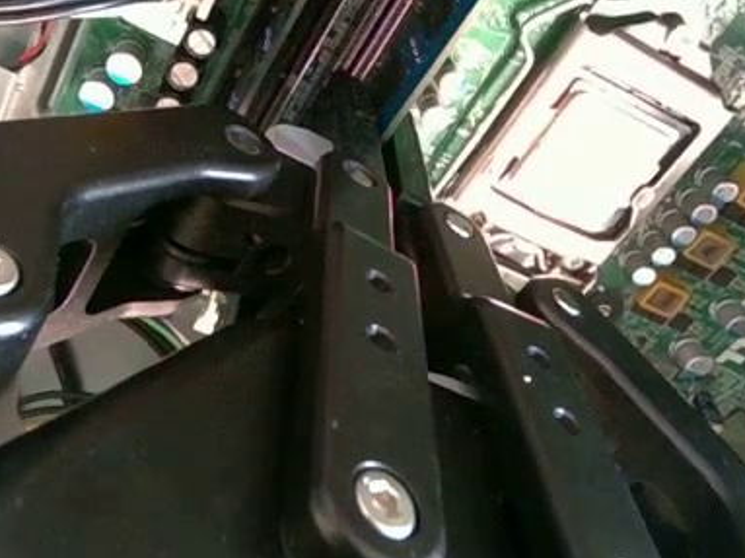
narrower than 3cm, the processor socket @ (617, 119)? nope
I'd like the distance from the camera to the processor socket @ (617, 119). 17.8cm
